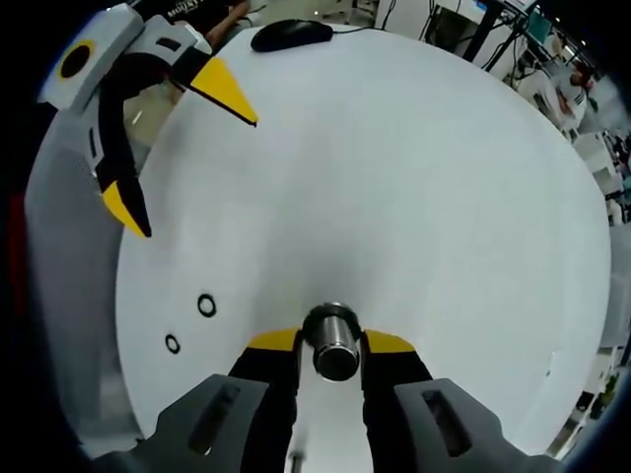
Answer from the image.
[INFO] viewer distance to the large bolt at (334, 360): 74mm
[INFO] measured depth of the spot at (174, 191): 154mm
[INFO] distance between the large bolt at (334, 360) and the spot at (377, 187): 121mm
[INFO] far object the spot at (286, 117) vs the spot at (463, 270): the spot at (286, 117)
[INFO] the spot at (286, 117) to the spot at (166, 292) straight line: 187mm
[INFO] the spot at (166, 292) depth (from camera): 141mm
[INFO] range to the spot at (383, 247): 143mm
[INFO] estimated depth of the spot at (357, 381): 129mm
